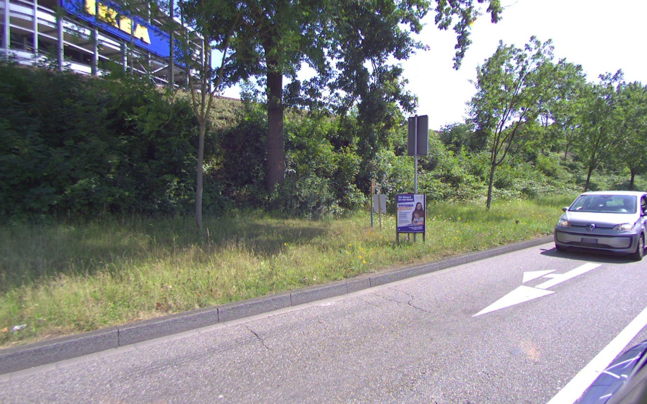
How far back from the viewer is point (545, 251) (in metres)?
8.73

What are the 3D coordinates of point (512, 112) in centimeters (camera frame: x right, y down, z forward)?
(916, -416, 1773)

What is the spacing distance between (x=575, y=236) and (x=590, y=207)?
2324 millimetres

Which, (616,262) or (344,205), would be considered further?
(344,205)

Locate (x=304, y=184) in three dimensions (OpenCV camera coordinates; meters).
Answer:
(-0.70, -0.65, 13.70)

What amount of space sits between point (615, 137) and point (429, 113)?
22651 mm

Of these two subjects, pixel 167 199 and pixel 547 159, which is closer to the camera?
pixel 167 199

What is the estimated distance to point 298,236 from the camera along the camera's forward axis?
9.09 meters

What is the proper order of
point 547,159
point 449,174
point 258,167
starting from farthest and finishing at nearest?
point 547,159 → point 449,174 → point 258,167

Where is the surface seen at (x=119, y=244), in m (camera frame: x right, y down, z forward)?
(-3.80, 0.77, 6.82)

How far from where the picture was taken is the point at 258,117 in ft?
54.7

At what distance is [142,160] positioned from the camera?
40.1 feet

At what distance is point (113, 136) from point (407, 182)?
1168cm

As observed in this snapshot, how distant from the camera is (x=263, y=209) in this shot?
1292cm

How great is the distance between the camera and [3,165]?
24.6 ft

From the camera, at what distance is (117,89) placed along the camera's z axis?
21.3 feet

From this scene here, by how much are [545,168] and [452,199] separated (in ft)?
55.7

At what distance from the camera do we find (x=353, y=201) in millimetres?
14749

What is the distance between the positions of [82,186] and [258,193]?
5.99 meters

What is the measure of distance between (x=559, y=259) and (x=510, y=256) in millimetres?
929

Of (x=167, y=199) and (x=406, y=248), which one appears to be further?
(x=167, y=199)

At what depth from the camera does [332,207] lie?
14391 mm

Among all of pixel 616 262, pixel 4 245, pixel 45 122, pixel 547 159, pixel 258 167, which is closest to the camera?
pixel 4 245
